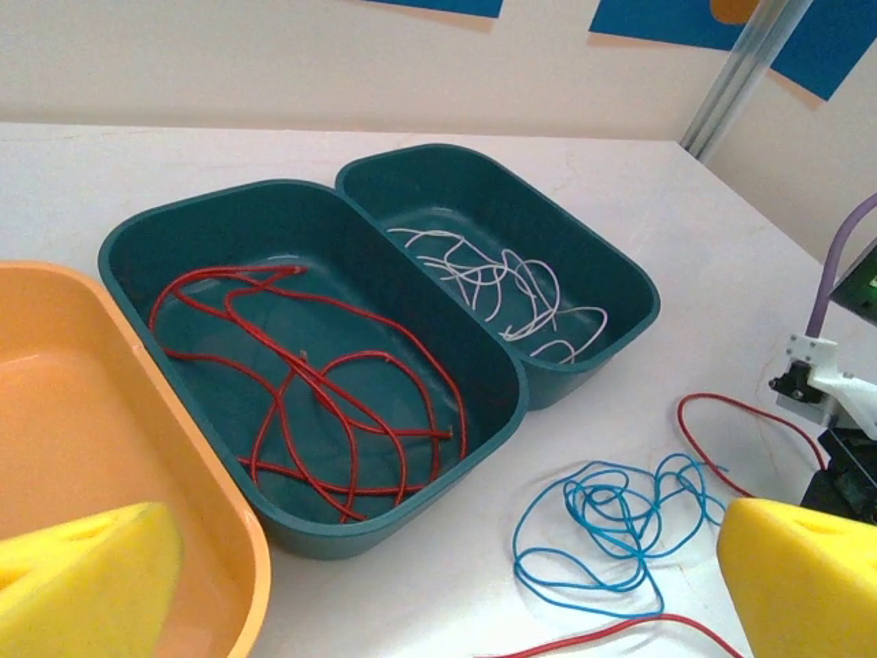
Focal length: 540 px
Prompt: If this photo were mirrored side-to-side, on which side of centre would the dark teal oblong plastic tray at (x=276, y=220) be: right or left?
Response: Right

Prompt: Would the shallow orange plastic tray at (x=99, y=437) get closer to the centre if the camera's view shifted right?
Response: No

